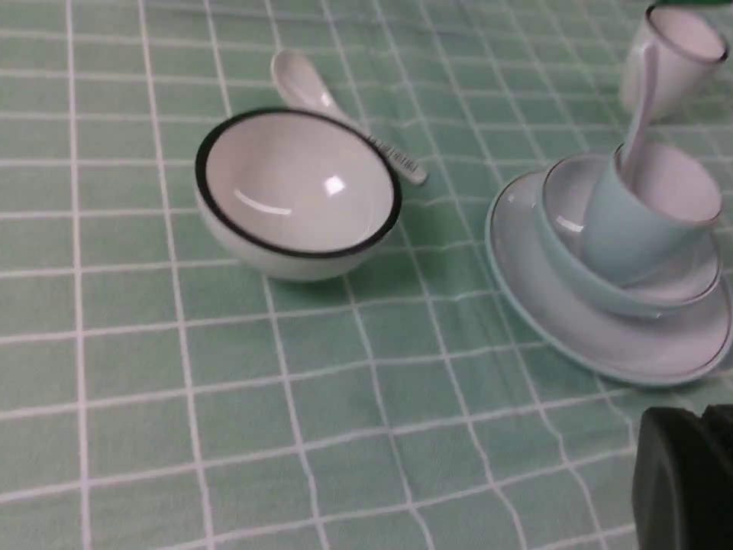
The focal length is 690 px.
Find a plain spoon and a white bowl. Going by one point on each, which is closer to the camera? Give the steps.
Plain spoon: pixel (300, 85), depth ≈ 48.7 cm
White bowl: pixel (297, 193), depth ≈ 41.1 cm
Compare the depths: 41.1 < 48.7
Answer: white bowl
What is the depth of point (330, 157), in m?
0.418
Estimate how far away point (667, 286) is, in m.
0.466
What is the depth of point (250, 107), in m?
0.482
